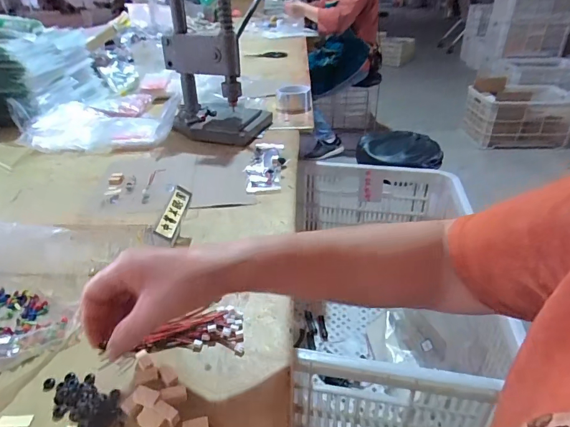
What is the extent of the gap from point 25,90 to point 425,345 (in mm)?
1062

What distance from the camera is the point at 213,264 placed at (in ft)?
1.033

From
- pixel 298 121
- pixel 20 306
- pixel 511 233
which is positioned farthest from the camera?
pixel 298 121

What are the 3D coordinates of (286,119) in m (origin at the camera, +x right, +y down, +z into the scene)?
(0.003, -0.244, 1.020)

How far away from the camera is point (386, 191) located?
39.48 inches

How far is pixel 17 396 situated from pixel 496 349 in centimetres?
59.9

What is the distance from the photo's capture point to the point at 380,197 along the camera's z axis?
1.014 metres

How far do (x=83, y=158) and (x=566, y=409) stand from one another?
2.776 ft

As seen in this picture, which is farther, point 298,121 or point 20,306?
point 298,121

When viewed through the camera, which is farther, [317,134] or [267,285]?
[317,134]

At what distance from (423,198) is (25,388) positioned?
2.929 ft

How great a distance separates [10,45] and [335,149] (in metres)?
2.023

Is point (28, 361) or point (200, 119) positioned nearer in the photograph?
point (28, 361)

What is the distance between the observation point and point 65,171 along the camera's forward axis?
75.2 centimetres

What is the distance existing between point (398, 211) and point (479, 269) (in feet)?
2.285

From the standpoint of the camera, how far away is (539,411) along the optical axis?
26.5 centimetres

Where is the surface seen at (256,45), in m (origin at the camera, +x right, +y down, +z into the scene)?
(-0.159, -0.937, 2.176)

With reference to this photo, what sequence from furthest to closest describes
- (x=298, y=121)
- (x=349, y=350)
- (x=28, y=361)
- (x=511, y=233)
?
1. (x=298, y=121)
2. (x=349, y=350)
3. (x=28, y=361)
4. (x=511, y=233)

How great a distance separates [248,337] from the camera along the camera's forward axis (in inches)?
16.15

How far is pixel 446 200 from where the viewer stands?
3.266 ft

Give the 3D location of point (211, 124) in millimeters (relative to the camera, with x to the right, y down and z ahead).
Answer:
(-167, -202, 890)

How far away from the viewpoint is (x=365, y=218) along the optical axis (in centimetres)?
103.9

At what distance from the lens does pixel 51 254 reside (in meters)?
0.464
